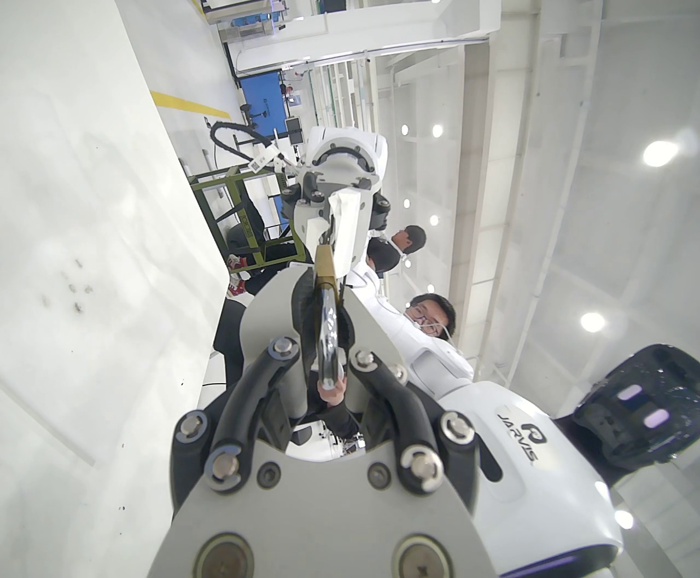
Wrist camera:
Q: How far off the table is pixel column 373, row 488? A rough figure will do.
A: roughly 236 millimeters
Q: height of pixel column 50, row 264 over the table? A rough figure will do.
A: roughly 0 millimeters
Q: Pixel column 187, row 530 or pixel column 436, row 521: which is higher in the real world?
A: pixel column 436, row 521
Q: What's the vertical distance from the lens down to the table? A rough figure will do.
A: roughly 235 millimeters
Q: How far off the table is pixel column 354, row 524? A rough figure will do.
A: roughly 230 millimeters
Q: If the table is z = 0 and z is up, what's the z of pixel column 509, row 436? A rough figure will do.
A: roughly 446 millimeters
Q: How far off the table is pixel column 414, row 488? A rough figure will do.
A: roughly 245 millimeters
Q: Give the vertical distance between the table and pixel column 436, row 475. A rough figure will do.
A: roughly 251 millimeters
